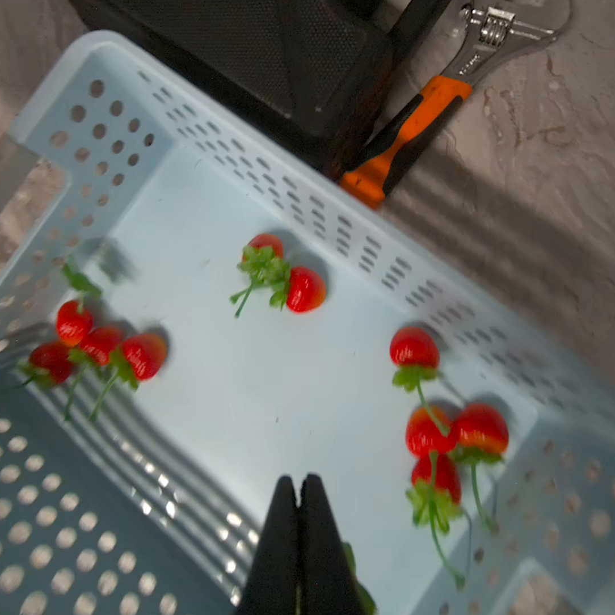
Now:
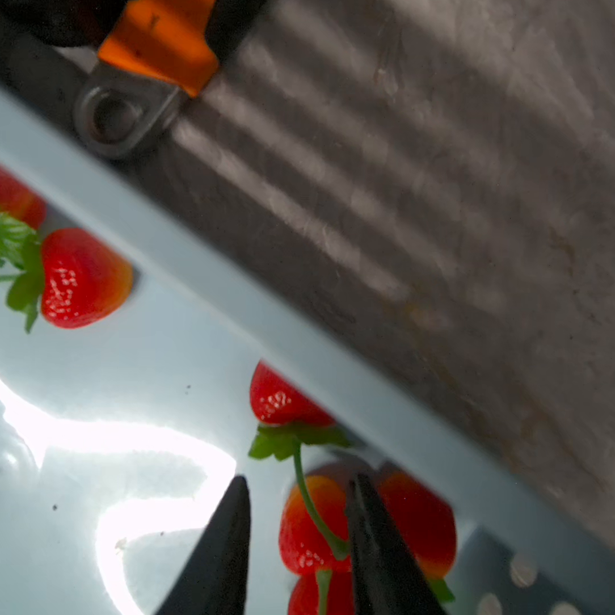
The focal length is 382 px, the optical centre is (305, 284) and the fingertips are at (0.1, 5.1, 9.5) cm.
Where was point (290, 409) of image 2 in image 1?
[413, 358]
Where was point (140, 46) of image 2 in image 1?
[350, 191]
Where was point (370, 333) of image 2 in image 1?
[461, 320]
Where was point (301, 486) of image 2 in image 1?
[421, 405]
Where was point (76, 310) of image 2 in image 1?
[302, 304]
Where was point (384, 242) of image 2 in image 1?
[470, 286]
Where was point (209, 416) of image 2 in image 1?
[365, 365]
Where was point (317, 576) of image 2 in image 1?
[430, 455]
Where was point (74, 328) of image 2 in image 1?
[300, 314]
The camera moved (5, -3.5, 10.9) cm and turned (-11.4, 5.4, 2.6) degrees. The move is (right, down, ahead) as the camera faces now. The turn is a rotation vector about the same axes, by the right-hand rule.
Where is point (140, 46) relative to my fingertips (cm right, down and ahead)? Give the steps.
In image 1: (350, 191)
Lens distortion: small
Without the rotation = (350, 191) rotated by (11.4, -5.4, -2.6) degrees = (309, 105)
Shift in x = 309 - 140 = 169 px
Pixels from centre = 309 - 305 = 4 px
Depth = (focal length · move right - pixels from centre · move ahead) / shift = (382 · 5 - 4 · 10.9) / 169 = (1910 - 43.6) / 169 = 1866.4 / 169 = 11.0 cm
Right of the camera ≈ -4.8 cm
Down from the camera ≈ -6.4 cm
Offset = (right, down, depth) - fingertips = (-4.8, -6.4, 11.0) - (0.1, 5.1, 9.5) = (-4.9, -11.5, 1.5) cm
If I closed now, would that point be between the fingertips? no
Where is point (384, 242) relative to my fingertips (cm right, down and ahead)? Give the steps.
In image 1: (470, 286)
Lens distortion: small
Without the rotation = (470, 286) rotated by (11.4, -5.4, -2.6) degrees = (430, 204)
Shift in x = 430 - 384 = 46 px
Pixels from centre = 430 - 305 = 125 px
Depth = (focal length · move right - pixels from centre · move ahead) / shift = (382 · 5 - 125 · 10.9) / 46 = (1910 - 1362.5) / 46 = 547.5 / 46 = 11.9 cm
Right of the camera = (x - centre x) · depth / focal length = (384 - 305) · 11.9 / 382 = 2.5 cm
Down from the camera = (y - centre y) · depth / focal length = (242 - 284) · 11.9 / 382 = -1.3 cm
Offset = (right, down, depth) - fingertips = (2.5, -1.3, 11.9) - (0.1, 5.1, 9.5) = (2.4, -6.4, 2.4) cm
If I closed now, would that point be between the fingertips? no
